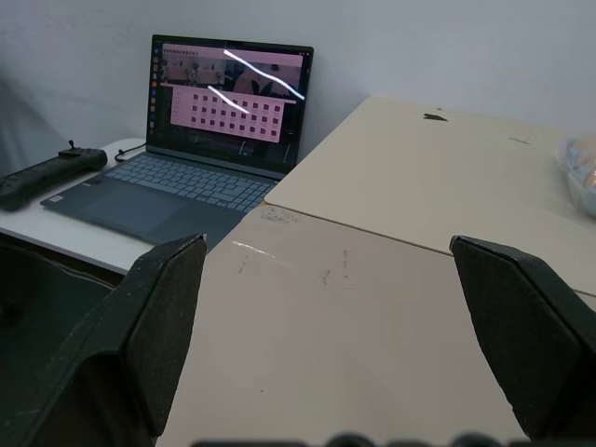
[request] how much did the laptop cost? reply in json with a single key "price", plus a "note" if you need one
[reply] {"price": null, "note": "can't tell the price from a photo"}
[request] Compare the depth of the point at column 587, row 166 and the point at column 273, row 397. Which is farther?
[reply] point at column 587, row 166
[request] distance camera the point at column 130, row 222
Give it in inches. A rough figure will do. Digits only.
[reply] 20
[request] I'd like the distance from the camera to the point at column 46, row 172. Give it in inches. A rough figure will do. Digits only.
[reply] 23
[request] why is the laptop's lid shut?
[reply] it isn't, the laptop is open
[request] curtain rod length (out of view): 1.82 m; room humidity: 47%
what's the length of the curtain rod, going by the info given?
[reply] 1.82 m
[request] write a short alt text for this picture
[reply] a robot gripper's view over a beige surface, with a laptop on a white table behind it.
